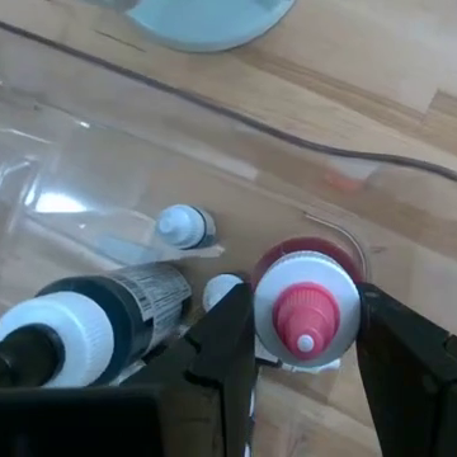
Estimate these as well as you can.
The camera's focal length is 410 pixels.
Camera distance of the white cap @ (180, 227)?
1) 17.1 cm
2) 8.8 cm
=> 1) 17.1 cm
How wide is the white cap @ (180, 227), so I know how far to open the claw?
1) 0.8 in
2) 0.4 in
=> 1) 0.8 in
